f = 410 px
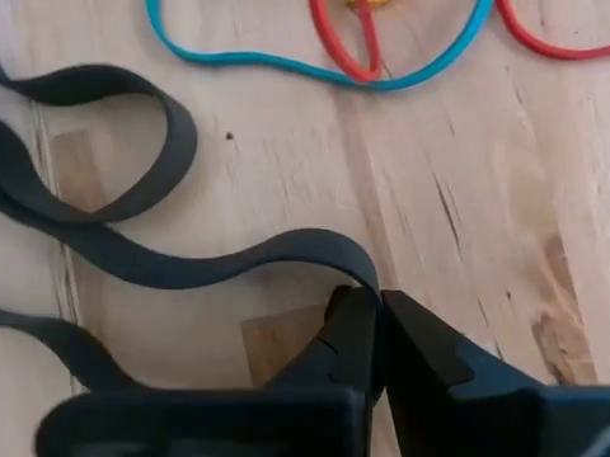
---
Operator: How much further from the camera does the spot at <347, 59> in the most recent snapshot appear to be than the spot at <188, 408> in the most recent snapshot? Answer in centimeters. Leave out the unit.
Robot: 7.1
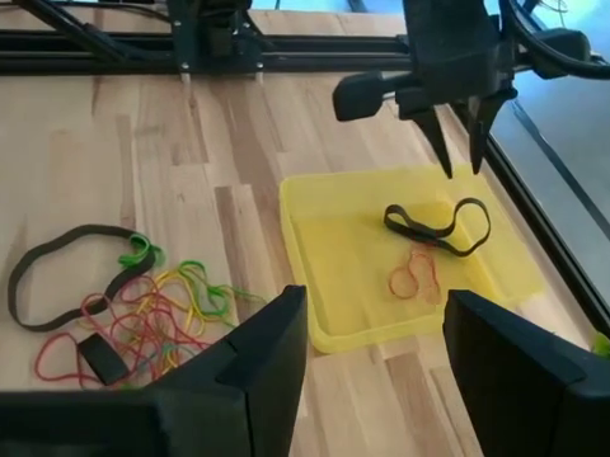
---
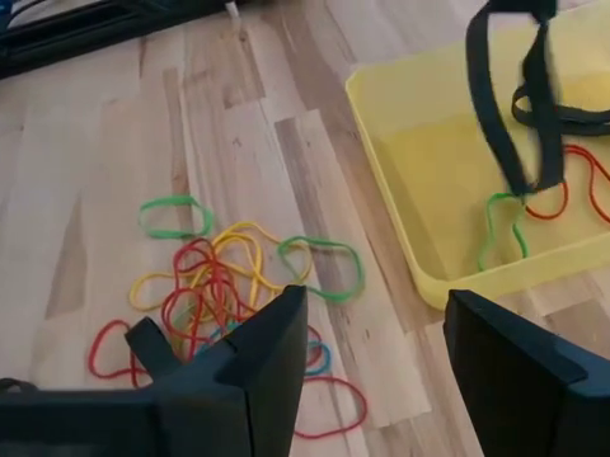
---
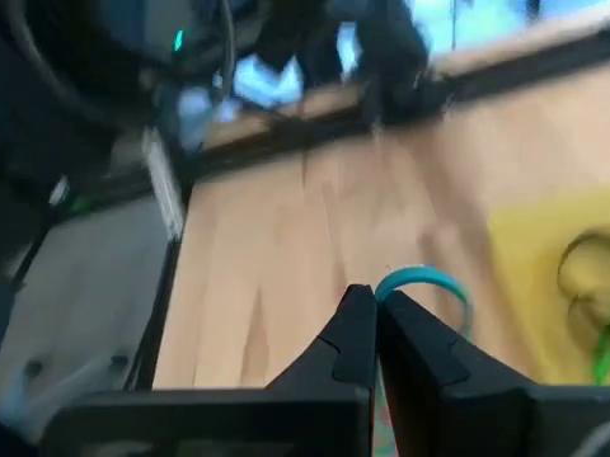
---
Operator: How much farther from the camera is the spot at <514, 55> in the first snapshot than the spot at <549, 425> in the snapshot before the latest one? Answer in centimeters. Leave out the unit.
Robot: 4.3
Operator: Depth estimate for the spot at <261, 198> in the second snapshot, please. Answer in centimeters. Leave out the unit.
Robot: 50.7
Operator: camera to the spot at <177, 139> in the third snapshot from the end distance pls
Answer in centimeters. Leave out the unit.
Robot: 54.4
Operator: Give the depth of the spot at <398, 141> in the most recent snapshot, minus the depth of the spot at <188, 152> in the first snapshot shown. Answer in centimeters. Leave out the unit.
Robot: 48.6
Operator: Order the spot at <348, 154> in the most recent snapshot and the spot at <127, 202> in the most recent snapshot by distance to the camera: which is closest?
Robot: spot at <348, 154> in the most recent snapshot
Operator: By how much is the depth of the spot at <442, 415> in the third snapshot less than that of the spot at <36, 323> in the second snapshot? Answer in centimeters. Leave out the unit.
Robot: 15.6
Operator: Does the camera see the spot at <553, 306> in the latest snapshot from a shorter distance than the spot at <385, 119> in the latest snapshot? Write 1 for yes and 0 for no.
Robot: 1
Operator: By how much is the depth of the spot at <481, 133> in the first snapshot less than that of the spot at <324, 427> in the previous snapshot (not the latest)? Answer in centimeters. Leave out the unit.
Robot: 14.5
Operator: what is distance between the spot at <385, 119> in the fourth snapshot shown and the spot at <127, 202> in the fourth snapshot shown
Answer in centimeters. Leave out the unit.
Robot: 44.8
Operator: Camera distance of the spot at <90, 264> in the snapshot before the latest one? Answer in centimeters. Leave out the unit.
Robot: 35.2
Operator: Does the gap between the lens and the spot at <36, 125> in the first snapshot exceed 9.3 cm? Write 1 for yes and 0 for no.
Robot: 1
